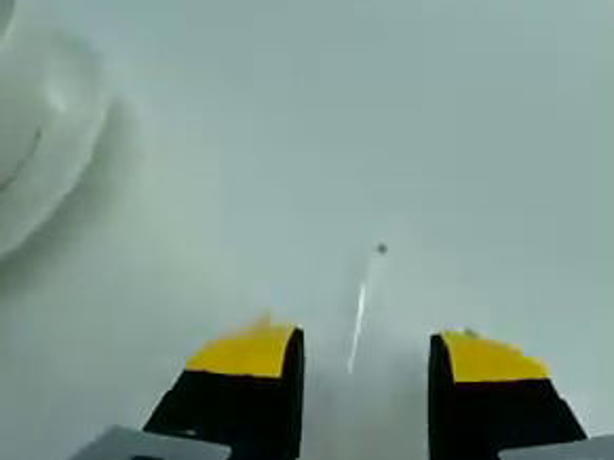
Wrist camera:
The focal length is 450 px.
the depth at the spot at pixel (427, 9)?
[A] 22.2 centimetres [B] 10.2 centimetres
[A] 22.2 centimetres

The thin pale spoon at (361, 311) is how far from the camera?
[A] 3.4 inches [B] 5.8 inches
[B] 5.8 inches

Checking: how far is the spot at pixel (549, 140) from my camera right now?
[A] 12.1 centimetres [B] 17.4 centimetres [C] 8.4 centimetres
[B] 17.4 centimetres

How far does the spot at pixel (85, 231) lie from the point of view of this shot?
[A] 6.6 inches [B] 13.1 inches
[A] 6.6 inches

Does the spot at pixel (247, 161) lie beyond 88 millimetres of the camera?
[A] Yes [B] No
[A] Yes

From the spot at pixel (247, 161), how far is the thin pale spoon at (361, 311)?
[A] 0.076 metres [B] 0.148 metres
[A] 0.076 metres

